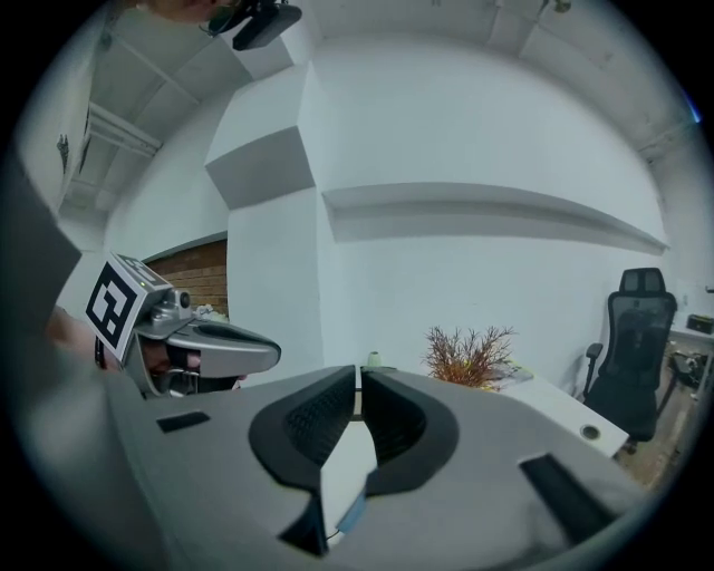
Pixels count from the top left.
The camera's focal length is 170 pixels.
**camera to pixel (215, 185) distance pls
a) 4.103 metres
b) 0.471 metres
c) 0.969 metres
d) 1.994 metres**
b

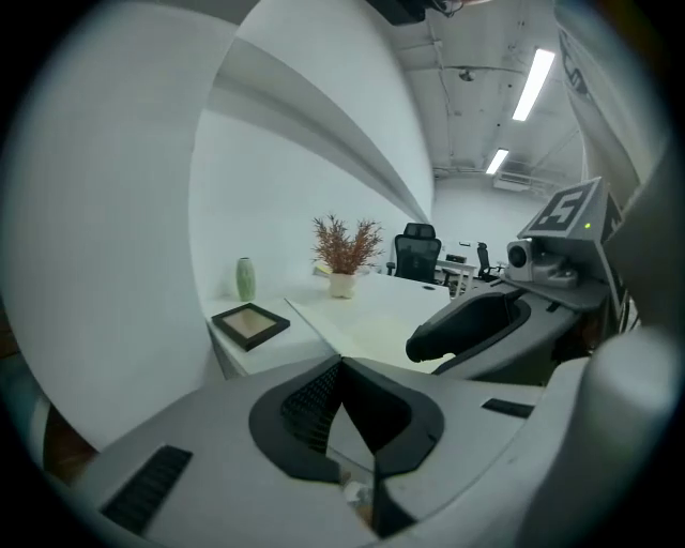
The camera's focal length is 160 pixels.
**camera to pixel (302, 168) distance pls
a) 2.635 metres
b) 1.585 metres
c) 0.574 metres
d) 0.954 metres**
c

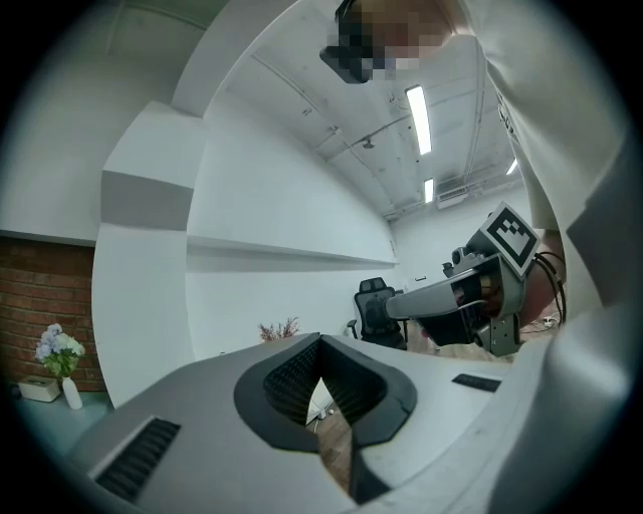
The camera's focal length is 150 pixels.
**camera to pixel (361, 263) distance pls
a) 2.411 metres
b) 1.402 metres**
a

